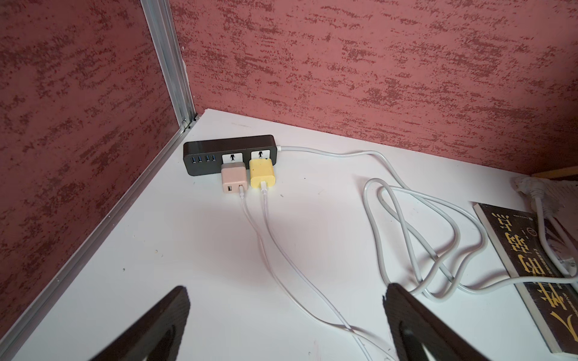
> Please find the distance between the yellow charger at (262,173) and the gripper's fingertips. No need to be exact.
27 centimeters
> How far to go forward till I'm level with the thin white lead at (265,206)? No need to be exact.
22 centimeters
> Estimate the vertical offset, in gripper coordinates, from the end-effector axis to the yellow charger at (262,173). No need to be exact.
Down 6 centimeters
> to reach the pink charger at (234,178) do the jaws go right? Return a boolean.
False
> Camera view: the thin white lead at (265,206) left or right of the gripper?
Left
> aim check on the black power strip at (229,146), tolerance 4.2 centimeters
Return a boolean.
False
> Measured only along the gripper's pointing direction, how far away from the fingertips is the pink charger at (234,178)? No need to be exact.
24 centimeters
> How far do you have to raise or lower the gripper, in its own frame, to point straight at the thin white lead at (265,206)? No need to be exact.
Down 10 centimeters
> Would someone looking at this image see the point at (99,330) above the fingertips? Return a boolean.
False
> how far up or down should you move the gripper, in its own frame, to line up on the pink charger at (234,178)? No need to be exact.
Down 6 centimeters
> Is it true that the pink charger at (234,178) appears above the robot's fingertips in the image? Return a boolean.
True
